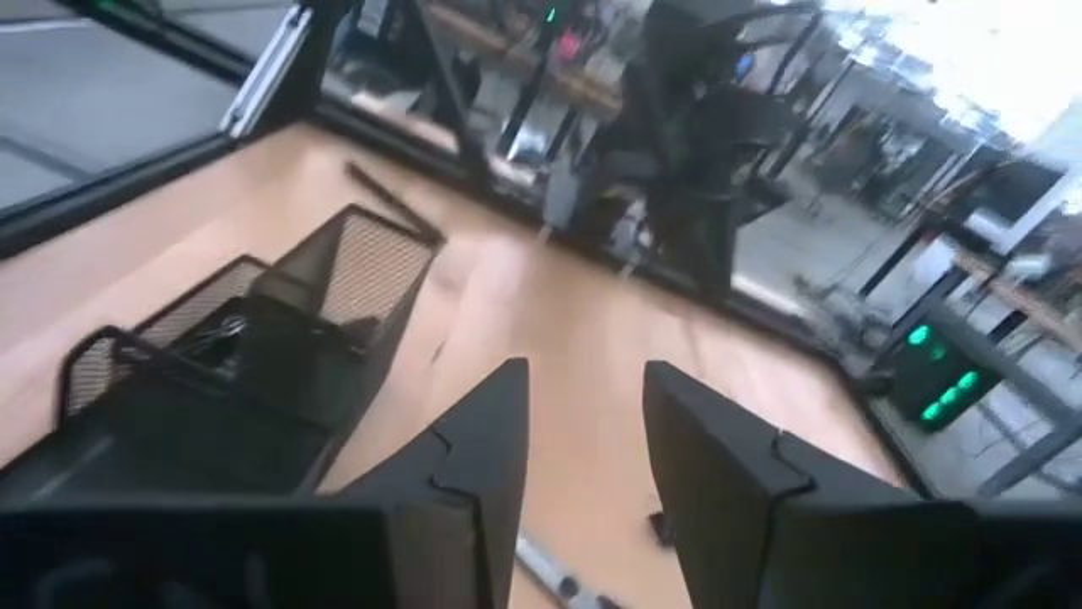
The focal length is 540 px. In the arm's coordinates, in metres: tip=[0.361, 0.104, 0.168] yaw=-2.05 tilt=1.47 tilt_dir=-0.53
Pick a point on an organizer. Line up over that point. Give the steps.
Organizer: pixel (254, 366)
Spot straight below the gripper: below the picture
Error right in the picture ≈ -0.097 m
Error up in the picture ≈ 0.112 m
Picture right, in the arm's axes = (cos(yaw), sin(yaw)) = (cos(-2.05), sin(-2.05)) = (-0.461, -0.887)
Picture up, in the arm's axes = (-sin(yaw), cos(yaw)) = (0.887, -0.461)
Move = error right × picture right + error up × picture up = -0.097 × (-0.461, -0.887) + 0.112 × (0.887, -0.461) = (0.144, 0.034) m
New position = tip + move = (0.361, 0.104) + (0.144, 0.034) = (0.505, 0.138) m
Length of the move = √(0.144² + 0.034²) = 0.148 m
Lined up already (within 0.02 m)? 0.148 ≥ 0.02, so no
